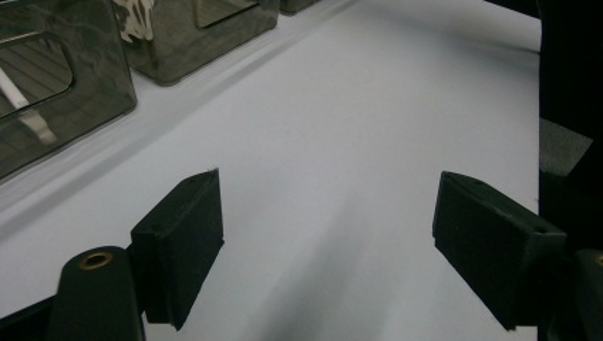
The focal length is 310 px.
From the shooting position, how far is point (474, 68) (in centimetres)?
32.7

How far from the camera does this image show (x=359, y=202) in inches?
7.29

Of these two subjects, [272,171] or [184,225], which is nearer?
[184,225]

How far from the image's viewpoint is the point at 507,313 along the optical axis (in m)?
0.071

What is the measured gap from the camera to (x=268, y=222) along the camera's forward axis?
0.166 metres

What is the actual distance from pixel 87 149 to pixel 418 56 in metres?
0.310

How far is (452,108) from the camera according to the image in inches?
10.66

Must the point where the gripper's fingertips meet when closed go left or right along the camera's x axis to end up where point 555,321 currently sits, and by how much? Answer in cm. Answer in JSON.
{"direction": "right", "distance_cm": 4.2}

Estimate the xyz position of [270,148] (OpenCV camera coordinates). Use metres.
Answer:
(-0.020, -0.015, 0.203)

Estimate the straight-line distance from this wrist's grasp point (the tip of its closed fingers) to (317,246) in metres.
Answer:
0.058

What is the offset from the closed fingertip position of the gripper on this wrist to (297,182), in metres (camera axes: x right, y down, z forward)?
(-0.012, 0.000, 0.075)

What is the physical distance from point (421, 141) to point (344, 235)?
110mm

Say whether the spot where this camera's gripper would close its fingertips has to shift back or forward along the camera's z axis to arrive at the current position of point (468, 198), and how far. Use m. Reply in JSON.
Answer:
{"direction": "back", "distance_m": 0.031}

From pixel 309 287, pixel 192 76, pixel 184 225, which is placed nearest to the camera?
pixel 184 225

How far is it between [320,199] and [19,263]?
0.144m

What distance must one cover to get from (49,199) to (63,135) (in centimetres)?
3.7

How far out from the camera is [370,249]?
0.543 feet

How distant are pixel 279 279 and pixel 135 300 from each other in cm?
10.2

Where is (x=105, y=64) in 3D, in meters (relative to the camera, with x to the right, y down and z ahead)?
(-0.108, -0.059, 0.169)

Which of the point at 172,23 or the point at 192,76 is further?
the point at 192,76

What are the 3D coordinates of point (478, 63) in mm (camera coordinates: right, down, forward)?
(195, -119, 339)

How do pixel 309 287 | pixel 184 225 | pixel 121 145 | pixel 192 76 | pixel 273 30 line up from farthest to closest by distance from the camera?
pixel 273 30 → pixel 192 76 → pixel 121 145 → pixel 309 287 → pixel 184 225

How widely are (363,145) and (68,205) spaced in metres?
0.177

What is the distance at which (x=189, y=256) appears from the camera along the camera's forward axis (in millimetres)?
73

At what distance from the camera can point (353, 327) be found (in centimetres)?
13.8

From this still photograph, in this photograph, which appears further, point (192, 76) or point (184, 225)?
point (192, 76)

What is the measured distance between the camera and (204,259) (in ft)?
0.266
